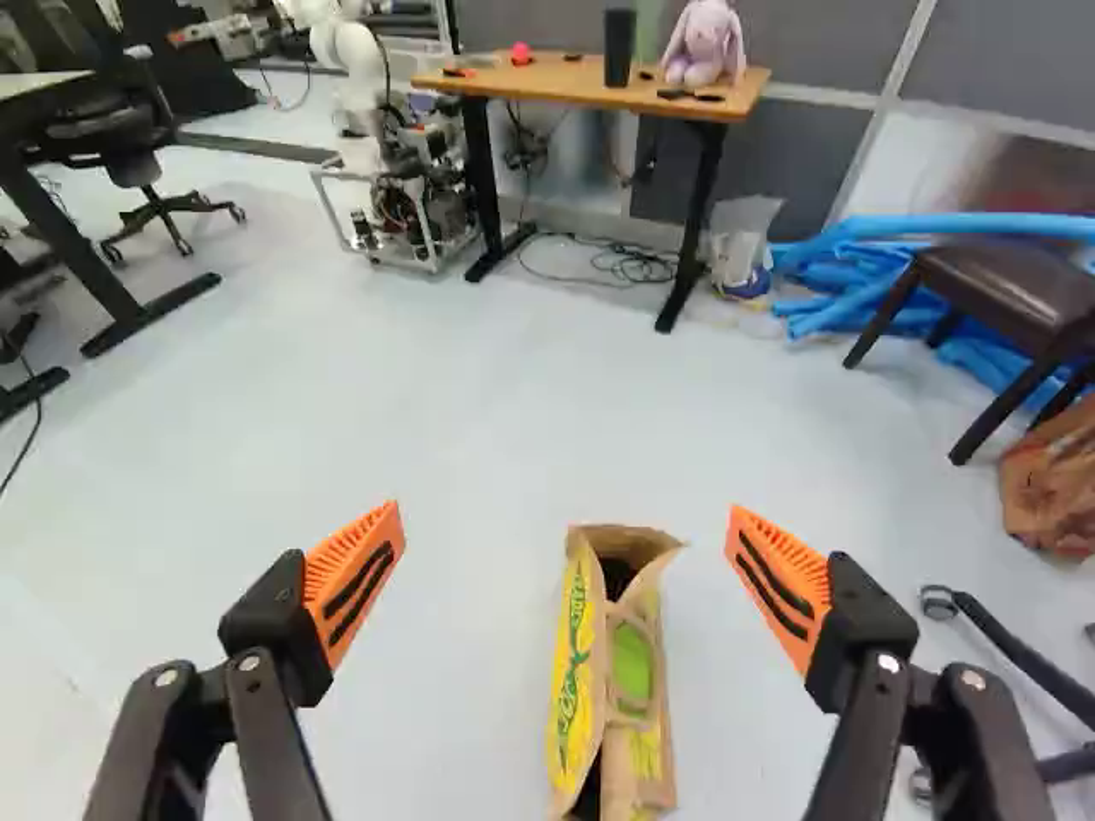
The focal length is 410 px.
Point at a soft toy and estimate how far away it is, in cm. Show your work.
Pixel: (705, 50)
Opposite edges: (669, 44), (743, 44)
Size in pixels = 743 − 669 = 74 px
Actual size ≈ 20.4 cm
Depth = focal length × actual size / size in pixels = 410 × 20.4 / 74 = 113.0 cm
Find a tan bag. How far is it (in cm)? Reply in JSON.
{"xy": [609, 705], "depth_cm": 54.7}
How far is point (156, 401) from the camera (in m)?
1.356
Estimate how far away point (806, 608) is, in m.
0.111
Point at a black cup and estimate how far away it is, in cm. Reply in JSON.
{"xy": [613, 72], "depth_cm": 109.2}
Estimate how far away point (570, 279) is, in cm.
171.5
